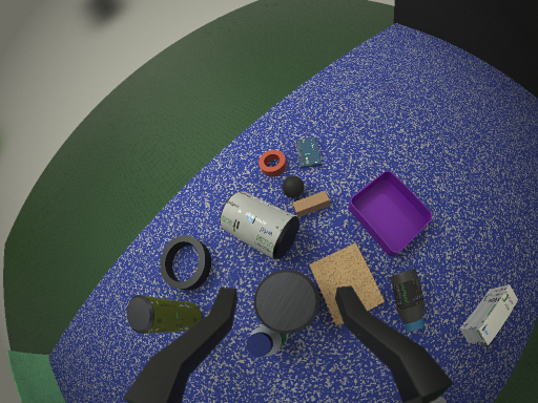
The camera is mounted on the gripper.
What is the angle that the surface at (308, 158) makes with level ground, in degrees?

around 1 degree

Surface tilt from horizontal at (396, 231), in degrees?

around 0 degrees

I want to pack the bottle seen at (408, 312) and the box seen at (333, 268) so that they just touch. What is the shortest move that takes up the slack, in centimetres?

around 1.6 cm

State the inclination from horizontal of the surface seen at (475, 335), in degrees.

around 89 degrees

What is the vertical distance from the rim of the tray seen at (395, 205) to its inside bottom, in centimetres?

around 2.5 cm

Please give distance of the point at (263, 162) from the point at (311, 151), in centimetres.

around 9.8 cm

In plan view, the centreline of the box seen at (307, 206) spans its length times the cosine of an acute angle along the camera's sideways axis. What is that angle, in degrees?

around 16 degrees

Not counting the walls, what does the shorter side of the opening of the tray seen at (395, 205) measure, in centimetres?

around 9.8 cm

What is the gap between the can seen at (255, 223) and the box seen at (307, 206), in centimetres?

around 1.3 cm

